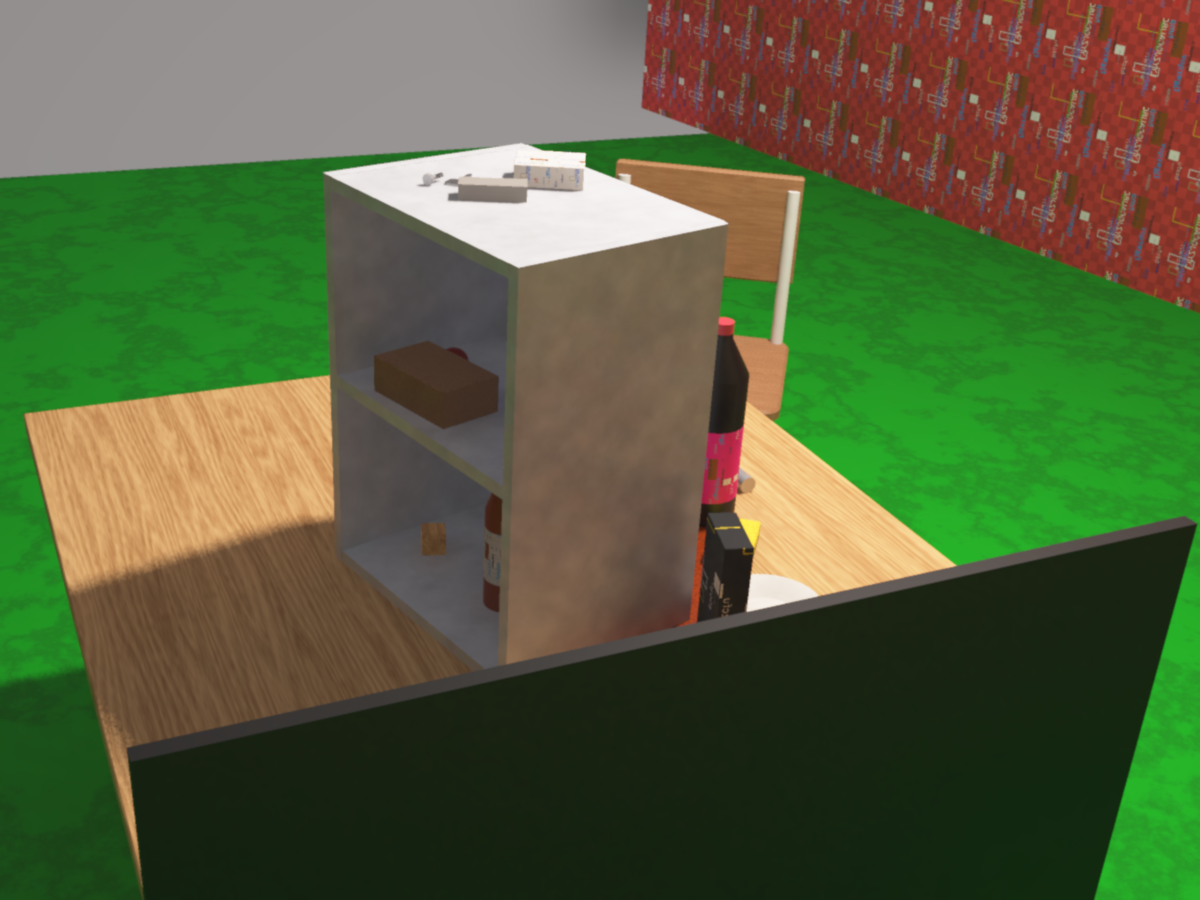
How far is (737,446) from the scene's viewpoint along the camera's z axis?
2.089 meters

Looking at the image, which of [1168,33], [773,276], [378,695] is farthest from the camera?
[1168,33]

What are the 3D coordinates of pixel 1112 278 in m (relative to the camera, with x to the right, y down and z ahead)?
(1.895, -0.634, 5.305)

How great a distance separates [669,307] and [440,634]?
1.689 feet

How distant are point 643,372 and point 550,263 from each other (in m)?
0.214

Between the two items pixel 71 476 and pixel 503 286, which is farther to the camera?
pixel 71 476

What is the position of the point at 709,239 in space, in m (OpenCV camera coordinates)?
(0.126, -0.242, 1.652)

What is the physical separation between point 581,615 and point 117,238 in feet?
12.775

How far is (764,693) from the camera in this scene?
1.476 meters

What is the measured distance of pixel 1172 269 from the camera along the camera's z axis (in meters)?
5.094

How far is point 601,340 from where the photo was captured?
5.256 ft

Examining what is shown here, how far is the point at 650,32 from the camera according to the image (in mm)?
7205

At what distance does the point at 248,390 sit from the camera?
97.51 inches

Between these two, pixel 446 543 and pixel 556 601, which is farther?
pixel 446 543

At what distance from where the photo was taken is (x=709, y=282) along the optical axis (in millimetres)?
1679

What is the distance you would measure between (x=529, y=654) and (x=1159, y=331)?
3762 millimetres

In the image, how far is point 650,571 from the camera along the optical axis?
181.2 centimetres

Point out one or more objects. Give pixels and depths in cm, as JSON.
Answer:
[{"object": "block", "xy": [433, 539], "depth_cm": 197.2}]
